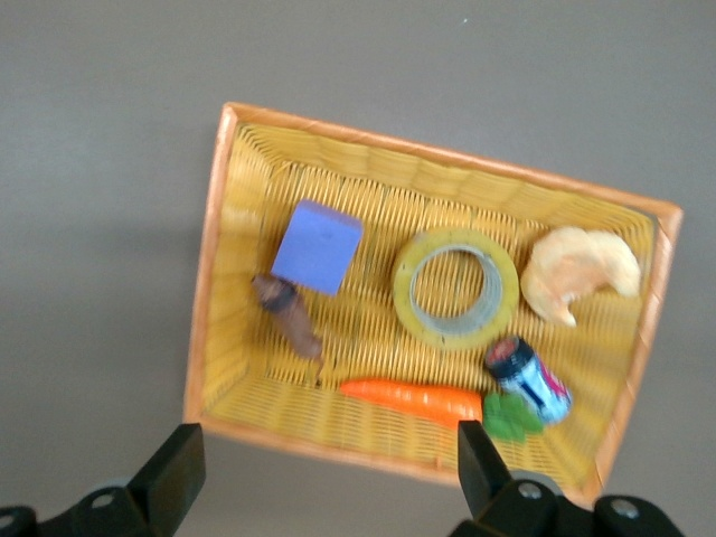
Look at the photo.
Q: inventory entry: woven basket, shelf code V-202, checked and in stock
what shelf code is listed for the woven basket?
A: V-202
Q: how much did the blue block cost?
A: can't tell from the photo
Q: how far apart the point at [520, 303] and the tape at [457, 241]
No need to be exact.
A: around 11 centimeters
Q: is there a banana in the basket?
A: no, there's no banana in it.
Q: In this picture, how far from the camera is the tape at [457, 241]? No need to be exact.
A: around 38 centimeters
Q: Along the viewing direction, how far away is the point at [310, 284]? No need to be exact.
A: around 37 centimeters
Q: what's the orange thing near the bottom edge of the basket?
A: it's a toy carrot with a green top.
